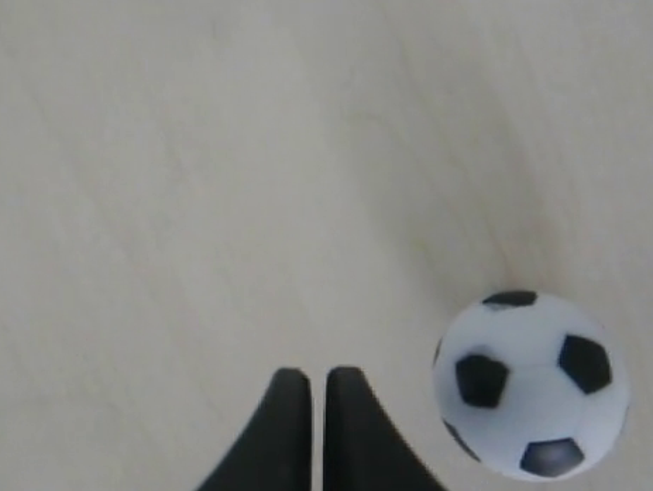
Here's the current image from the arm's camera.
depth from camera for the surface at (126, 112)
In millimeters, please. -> I'd estimate 164 mm.
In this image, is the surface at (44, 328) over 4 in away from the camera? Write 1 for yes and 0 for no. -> 1
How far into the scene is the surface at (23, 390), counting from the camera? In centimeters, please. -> I'd say 19 cm.
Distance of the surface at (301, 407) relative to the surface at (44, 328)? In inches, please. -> They're about 4 in apart.
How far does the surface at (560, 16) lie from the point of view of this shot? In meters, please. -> Close to 0.13 m.
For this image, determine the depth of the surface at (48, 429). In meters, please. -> Roughly 0.19 m.
